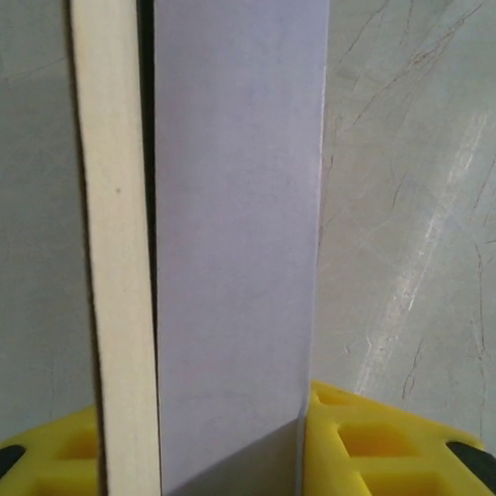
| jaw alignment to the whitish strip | 1 centimeter left; 5 centimeters up |
